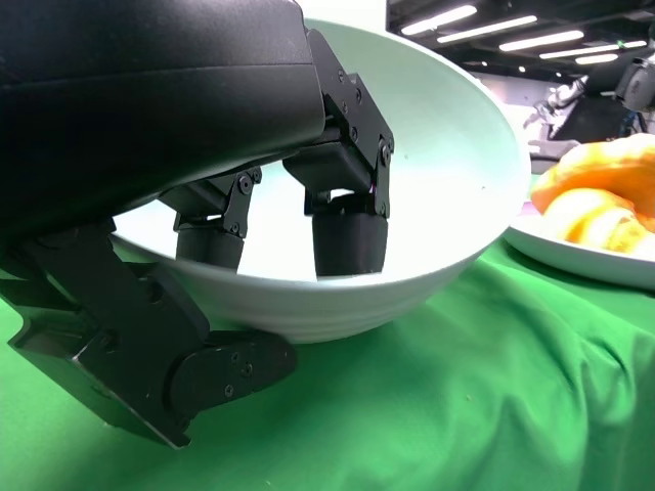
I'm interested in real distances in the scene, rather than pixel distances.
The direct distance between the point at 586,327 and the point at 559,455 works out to 3.1 in.
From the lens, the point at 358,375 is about 6.1 in away.
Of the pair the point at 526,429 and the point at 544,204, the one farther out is the point at 544,204.
